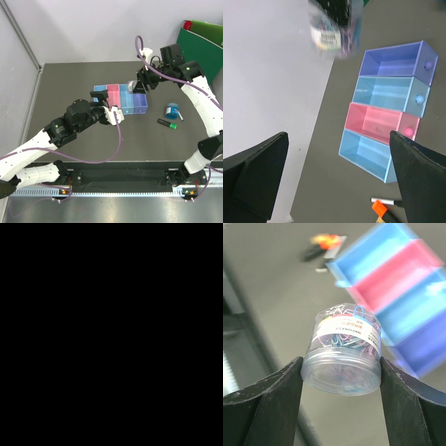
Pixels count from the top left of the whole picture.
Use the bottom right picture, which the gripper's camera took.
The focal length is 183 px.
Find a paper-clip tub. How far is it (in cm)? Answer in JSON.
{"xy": [342, 344], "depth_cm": 12.0}
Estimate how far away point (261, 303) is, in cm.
52.2
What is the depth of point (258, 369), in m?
0.509
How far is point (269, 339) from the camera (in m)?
0.509
